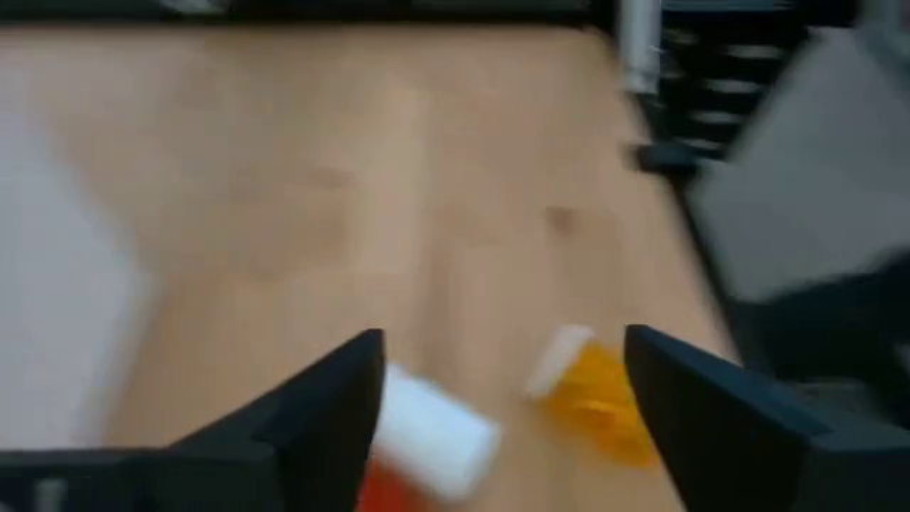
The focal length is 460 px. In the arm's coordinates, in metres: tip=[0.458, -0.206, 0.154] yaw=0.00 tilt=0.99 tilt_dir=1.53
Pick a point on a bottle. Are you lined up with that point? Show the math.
Bottle: at (431, 435)
Where the gripper would land, going straight down: (463, 468)
Gap right in the picture ~ -0.015 m
Gap up in the picture ~ 0.015 m
Picture right, in the arm's axes = (cos(yaw), sin(yaw)) = (cos(0.00), sin(0.00)) = (1.000, 0.000)
Picture up, in the arm's axes = (-sin(yaw), cos(yaw)) = (0.000, 1.000)
Move = gap right * picture right + gap up * picture up = -0.015 * (1.000, 0.000) + 0.015 * (0.000, 1.000) = (-0.015, 0.015) m
New position = tip + move = (0.458, -0.206) + (-0.015, 0.015) = (0.443, -0.191) m
Length of the move = sqrt((-0.015)**2 + 0.015**2) = 0.021 m
Lined up (within 0.02 m)? 0.021 >= 0.02, so no
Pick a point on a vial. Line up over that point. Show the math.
Vial: at (597, 398)
Where the gripper would land, going straight down: (463, 468)
Gap right in the picture ~ 0.068 m
Gap up in the picture ~ 0.034 m
Picture right, in the arm's axes = (cos(yaw), sin(yaw)) = (cos(0.00), sin(0.00)) = (1.000, 0.000)
Picture up, in the arm's axes = (-sin(yaw), cos(yaw)) = (0.000, 1.000)
Move = gap right * picture right + gap up * picture up = 0.068 * (1.000, 0.000) + 0.034 * (0.000, 1.000) = (0.068, 0.034) m
New position = tip + move = (0.458, -0.206) + (0.068, 0.034) = (0.526, -0.172) m
Length of the move = sqrt(0.068**2 + 0.034**2) = 0.076 m
Lined up to begin with (within 0.02 m)? 0.076 >= 0.02, so no
